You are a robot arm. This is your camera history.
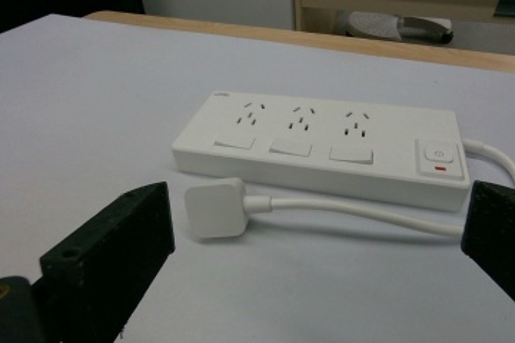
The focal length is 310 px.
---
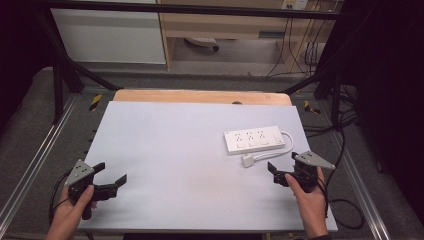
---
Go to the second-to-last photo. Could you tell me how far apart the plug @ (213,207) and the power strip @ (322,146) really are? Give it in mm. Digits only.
89

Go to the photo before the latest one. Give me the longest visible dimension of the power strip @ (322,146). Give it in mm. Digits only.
209

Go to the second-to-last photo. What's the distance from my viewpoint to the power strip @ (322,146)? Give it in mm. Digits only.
227

